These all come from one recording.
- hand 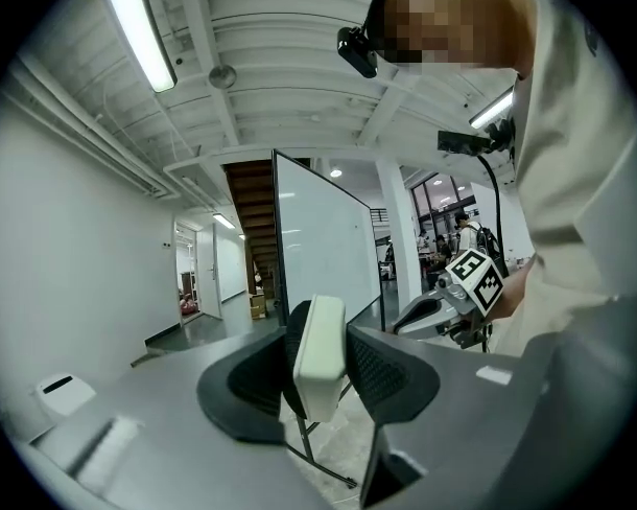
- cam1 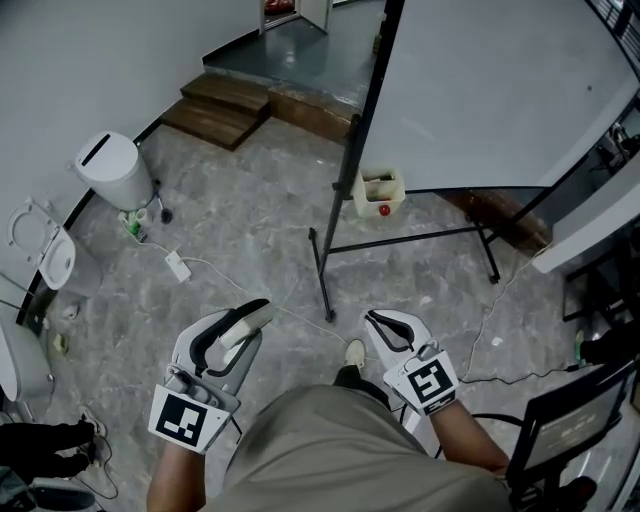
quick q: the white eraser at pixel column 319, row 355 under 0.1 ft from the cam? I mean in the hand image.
No
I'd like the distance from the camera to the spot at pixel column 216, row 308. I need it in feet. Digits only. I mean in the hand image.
9.5
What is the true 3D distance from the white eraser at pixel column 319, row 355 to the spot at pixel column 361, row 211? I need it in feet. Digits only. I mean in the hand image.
4.5
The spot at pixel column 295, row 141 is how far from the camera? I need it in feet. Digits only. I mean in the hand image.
5.8
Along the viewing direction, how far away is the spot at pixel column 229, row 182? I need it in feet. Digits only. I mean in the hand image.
6.8
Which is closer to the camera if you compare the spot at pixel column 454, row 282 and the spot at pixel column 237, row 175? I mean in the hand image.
spot at pixel column 454, row 282
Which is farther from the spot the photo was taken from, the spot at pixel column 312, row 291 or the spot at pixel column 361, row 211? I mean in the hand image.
spot at pixel column 361, row 211
